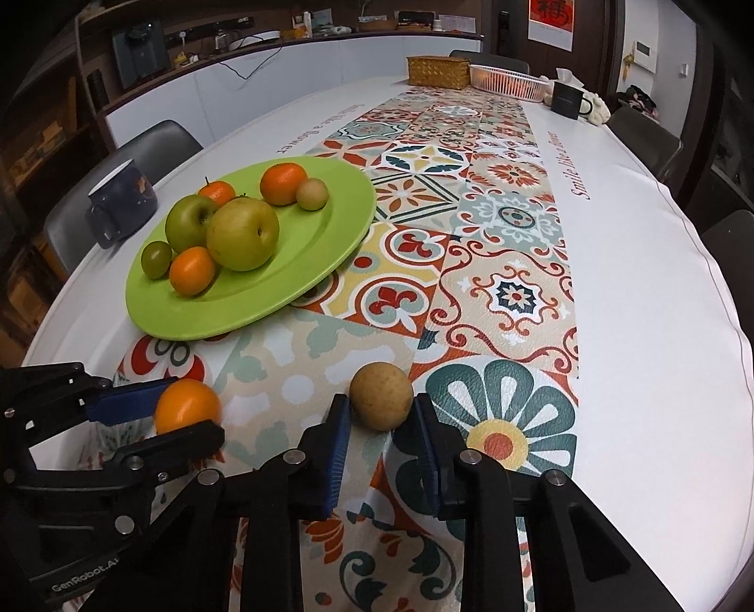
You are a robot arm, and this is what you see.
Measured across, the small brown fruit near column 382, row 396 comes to 2.6 cm.
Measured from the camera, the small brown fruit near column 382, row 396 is 11.1 cm away.
